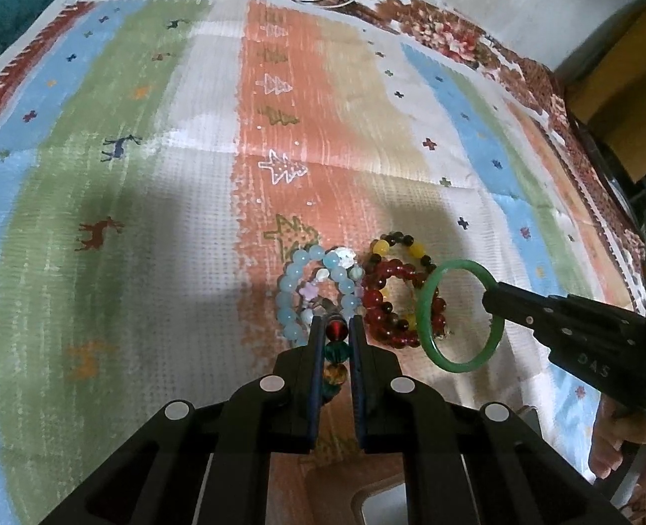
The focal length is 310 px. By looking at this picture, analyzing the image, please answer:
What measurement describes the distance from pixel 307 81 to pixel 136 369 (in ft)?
1.12

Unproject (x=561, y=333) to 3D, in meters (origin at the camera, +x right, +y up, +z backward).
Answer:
(0.124, -0.039, -0.122)

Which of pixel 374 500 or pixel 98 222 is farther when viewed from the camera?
pixel 98 222

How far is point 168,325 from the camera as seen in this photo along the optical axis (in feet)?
0.54

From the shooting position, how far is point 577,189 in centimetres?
60.5

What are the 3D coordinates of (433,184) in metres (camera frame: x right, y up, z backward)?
(0.122, 0.087, -0.316)

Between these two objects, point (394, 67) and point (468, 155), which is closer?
point (468, 155)

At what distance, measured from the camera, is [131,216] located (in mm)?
180

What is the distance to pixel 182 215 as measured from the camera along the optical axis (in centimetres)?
19.6

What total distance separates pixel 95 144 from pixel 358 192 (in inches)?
9.37

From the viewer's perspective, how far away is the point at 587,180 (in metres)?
0.70

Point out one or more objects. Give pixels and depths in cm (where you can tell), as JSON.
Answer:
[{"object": "pale blue bracelet", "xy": [304, 282]}, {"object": "striped blanket", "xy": [132, 222], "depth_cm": 17.9}]

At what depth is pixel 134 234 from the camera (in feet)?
0.58

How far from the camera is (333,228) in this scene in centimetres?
23.9

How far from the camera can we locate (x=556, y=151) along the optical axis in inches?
26.44

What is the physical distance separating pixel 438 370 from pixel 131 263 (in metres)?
0.23

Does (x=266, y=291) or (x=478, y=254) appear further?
(x=478, y=254)

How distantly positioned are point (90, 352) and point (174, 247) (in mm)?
88
